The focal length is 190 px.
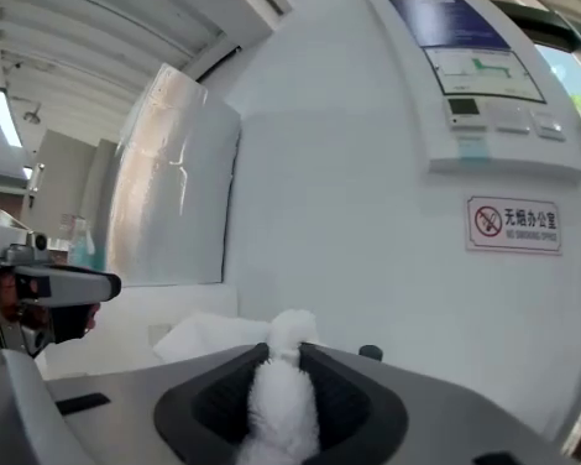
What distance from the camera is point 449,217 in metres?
0.329

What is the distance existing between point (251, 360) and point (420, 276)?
1.285 feet

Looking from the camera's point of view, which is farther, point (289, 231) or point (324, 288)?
point (289, 231)

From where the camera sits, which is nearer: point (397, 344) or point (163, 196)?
point (397, 344)

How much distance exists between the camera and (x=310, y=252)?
0.470 meters

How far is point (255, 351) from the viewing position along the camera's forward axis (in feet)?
0.290

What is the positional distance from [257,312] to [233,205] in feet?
1.210

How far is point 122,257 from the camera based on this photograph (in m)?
0.347

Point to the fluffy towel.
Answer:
[281,418]

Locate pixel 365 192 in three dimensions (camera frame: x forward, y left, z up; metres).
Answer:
(0.430, -0.179, 0.098)

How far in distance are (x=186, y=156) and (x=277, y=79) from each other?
505mm

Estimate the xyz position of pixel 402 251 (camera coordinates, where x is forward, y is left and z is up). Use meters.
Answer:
(0.367, -0.242, -0.038)

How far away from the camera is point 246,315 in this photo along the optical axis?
53.1 centimetres

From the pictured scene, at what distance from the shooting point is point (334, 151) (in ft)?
1.602

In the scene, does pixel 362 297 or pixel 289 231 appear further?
pixel 289 231

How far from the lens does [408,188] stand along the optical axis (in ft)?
1.256

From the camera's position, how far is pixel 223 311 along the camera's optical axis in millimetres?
503

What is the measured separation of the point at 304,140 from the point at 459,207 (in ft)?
1.457
